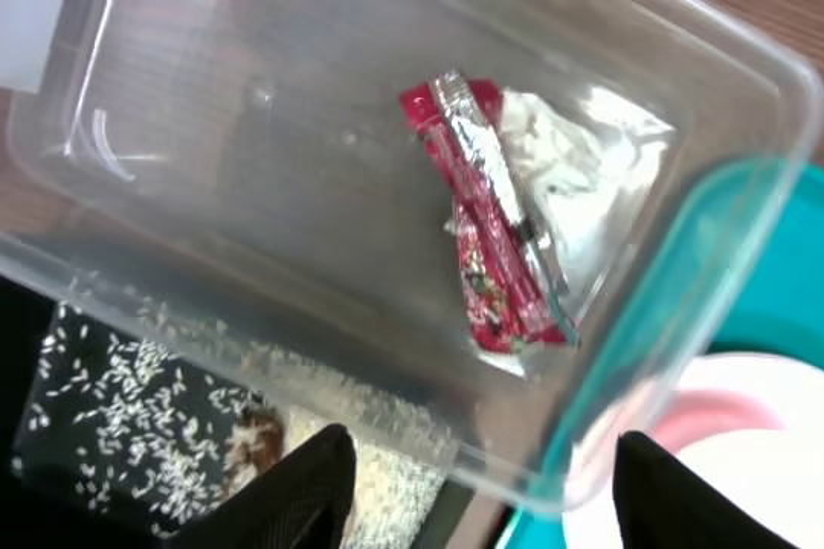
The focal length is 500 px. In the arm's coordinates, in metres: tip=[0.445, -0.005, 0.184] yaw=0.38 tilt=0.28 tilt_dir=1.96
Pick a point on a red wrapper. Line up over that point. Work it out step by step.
Red wrapper: pixel (518, 319)
Going straight down, the gripper lands at: (486, 292)
Gap right in the image: about 0.016 m
Gap up in the image: about -0.014 m
Image right, in the arm's axes = (cos(yaw), sin(yaw)) = (cos(0.38), sin(0.38)) = (0.929, 0.371)
Image up, in the arm's axes = (-sin(yaw), cos(yaw)) = (-0.371, 0.929)
Move = gap right * image right + gap up * image up = 0.016 * (0.929, 0.371) + (-0.014) * (-0.371, 0.929) = (0.020, -0.007) m
New position = tip + move = (0.445, -0.005) + (0.020, -0.007) = (0.465, -0.012) m
Distance to move = sqrt(0.020^2 + (-0.007)^2) = 0.021 m
Lined up before moving (within 0.02 m)? 0.021 >= 0.02, so no
